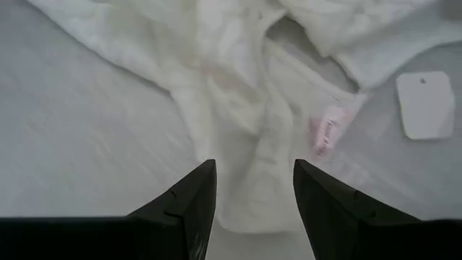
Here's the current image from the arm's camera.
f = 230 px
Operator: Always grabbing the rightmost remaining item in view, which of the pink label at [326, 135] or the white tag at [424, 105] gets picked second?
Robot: the pink label
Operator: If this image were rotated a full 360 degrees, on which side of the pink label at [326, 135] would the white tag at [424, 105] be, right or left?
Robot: right
